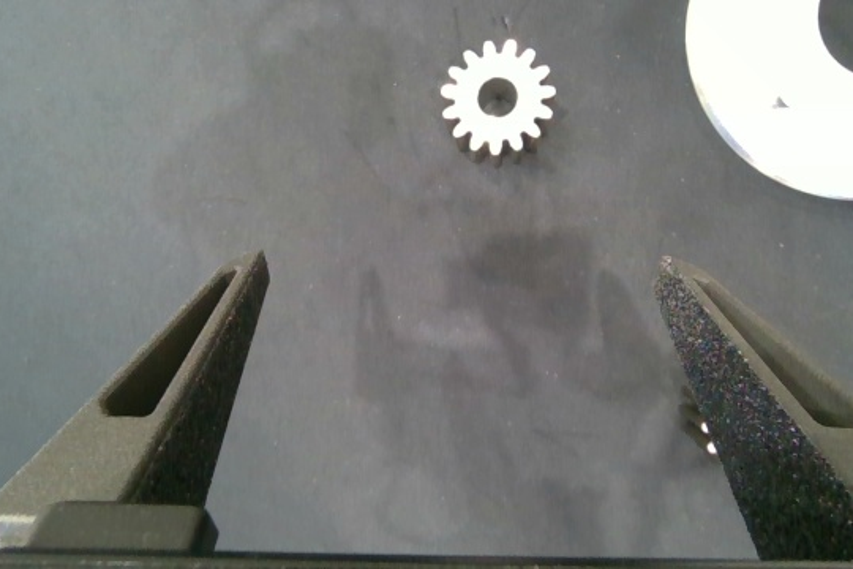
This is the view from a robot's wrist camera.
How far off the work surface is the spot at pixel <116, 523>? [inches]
Its height is 6.7 in.
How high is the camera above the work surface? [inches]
It's 8.8 in up.
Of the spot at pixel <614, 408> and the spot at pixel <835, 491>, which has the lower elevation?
The spot at pixel <614, 408> is lower.
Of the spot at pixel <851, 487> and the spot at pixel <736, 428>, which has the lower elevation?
It's the spot at pixel <736, 428>.
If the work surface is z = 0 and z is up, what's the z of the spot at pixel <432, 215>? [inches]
Its height is 0.0 in.
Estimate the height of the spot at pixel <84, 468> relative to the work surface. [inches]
Its height is 6.4 in.
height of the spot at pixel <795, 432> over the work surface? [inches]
Its height is 5.6 in.
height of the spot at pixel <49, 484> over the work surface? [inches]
Its height is 6.5 in.
